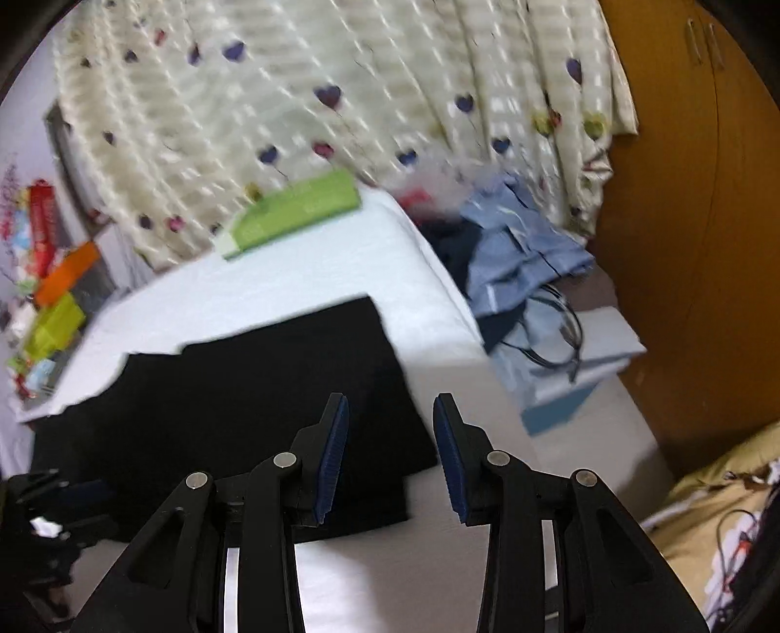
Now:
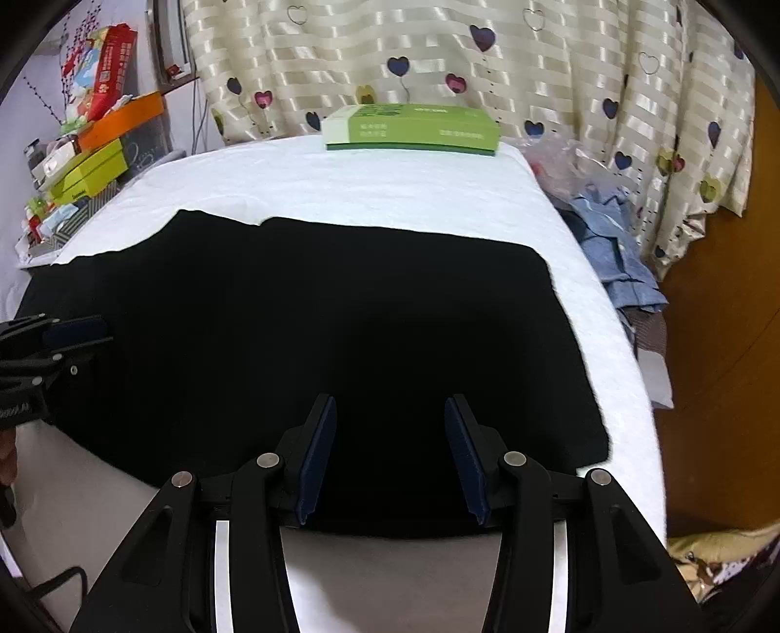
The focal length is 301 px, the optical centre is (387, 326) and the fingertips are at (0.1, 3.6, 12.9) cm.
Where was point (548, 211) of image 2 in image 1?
[397, 250]
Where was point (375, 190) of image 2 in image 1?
[256, 294]
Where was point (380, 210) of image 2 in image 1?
[263, 308]
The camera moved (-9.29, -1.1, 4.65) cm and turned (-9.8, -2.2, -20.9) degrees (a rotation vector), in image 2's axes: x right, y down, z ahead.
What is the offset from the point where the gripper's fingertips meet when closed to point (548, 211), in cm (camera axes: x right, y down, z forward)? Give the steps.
In image 1: (397, 250)
Lens distortion: too large to triangulate
Estimated depth ~ 25.1 cm
Right of the camera ~ 15.9 cm
Down from the camera ~ -11.4 cm
Offset = (right, down, depth) - fingertips = (15.9, -11.4, 25.1) - (0.1, 3.6, 12.9) = (15.8, -15.0, 12.2) cm
Would the fingertips close on that exact spot? no
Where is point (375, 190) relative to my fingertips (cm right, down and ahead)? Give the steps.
In image 1: (256, 294)
Lens distortion: too large to triangulate
Estimated depth ~ 26.9 cm
Right of the camera ~ -1.2 cm
Down from the camera ~ -13.1 cm
Offset = (right, down, depth) - fingertips = (-1.2, -13.1, 26.9) - (0.1, 3.6, 12.9) = (-1.3, -16.7, 14.0) cm
Would the fingertips close on that exact spot? no
